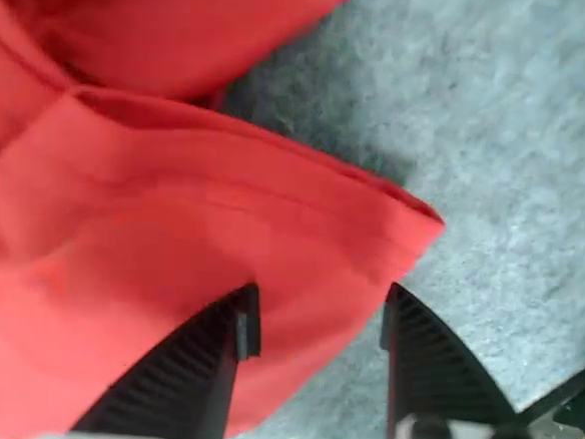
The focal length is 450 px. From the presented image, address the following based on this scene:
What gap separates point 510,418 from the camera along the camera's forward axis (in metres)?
0.081

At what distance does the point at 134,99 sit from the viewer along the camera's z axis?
0.102 metres

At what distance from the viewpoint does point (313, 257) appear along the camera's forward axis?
131mm

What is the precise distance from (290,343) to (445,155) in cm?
7.5

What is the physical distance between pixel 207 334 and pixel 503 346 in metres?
0.130

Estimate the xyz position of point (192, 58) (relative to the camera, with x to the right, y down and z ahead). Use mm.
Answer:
(-24, -39, 111)

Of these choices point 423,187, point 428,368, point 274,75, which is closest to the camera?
point 428,368

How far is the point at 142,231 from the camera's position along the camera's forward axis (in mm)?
117

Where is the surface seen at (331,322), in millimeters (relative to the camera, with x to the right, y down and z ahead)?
(12, 32, 142)

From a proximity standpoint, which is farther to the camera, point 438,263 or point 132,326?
point 438,263

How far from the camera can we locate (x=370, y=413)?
0.201 metres

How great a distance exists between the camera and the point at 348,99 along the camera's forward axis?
12.3 centimetres

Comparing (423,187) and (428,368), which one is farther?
(423,187)

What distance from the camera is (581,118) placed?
13.1cm

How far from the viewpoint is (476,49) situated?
0.119 metres

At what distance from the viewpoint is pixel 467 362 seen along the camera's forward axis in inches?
3.81

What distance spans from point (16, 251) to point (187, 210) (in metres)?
0.044

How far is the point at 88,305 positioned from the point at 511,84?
0.424 feet

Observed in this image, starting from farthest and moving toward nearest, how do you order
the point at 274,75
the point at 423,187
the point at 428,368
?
1. the point at 423,187
2. the point at 274,75
3. the point at 428,368

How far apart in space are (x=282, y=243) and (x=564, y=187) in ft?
0.297

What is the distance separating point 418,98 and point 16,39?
0.098 metres

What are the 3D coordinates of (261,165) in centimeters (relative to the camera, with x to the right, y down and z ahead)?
(-0.8, -1.4, 11.5)

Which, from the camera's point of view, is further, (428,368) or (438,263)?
(438,263)
